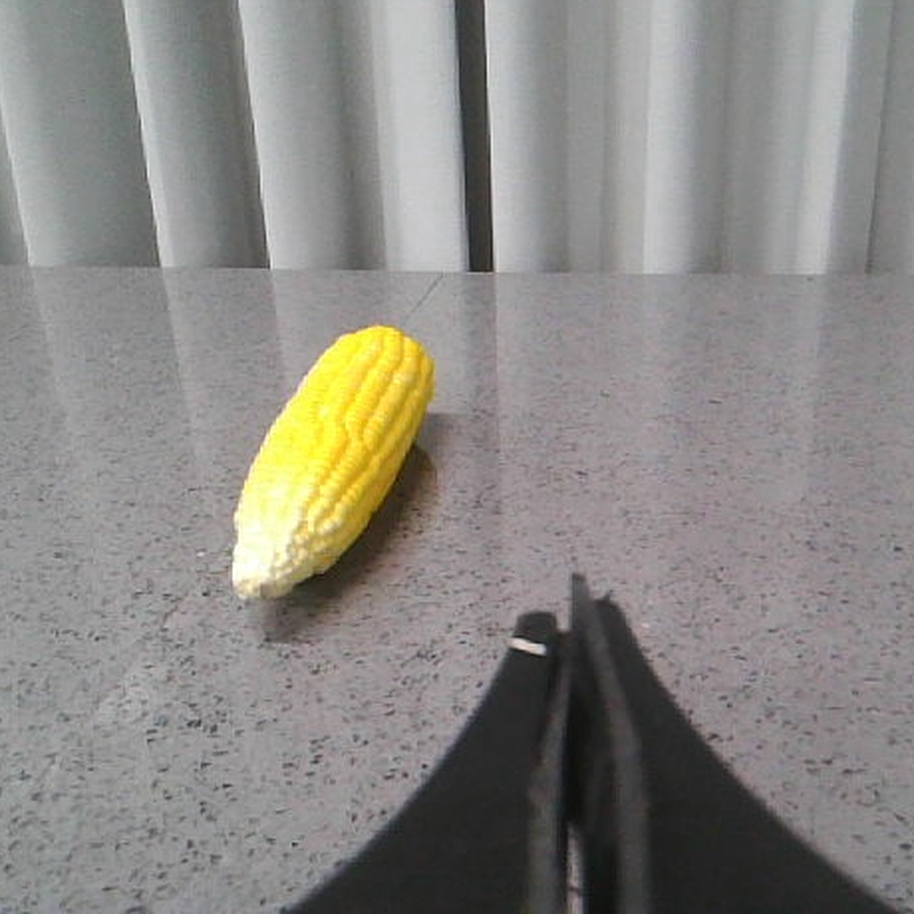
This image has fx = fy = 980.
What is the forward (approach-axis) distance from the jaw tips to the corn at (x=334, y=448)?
20.7 cm
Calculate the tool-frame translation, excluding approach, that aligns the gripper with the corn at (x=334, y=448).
7.9 cm to the left, 5.6 cm down
